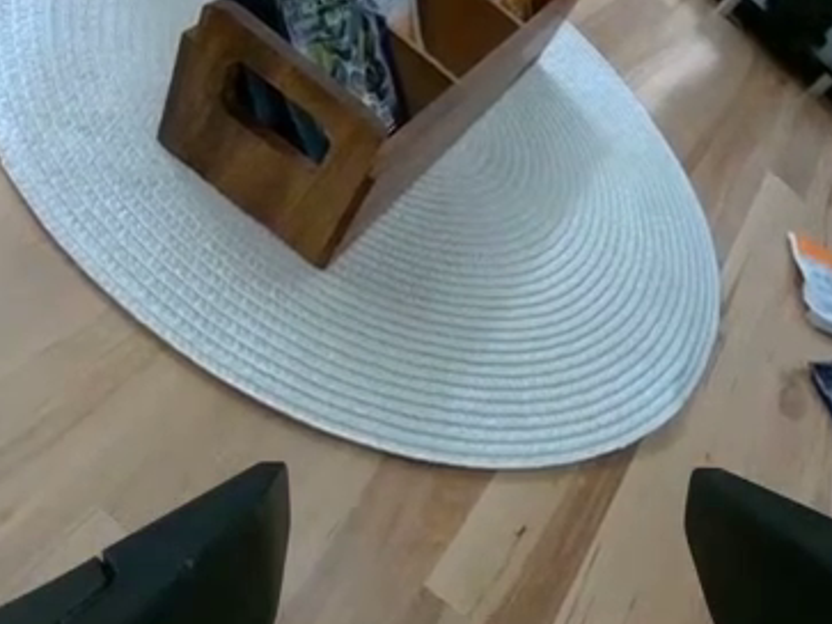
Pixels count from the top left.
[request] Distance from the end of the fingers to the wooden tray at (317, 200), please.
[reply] 184 millimeters
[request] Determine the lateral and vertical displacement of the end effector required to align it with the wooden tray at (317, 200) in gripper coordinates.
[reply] left: 53 millimeters, up: 24 millimeters
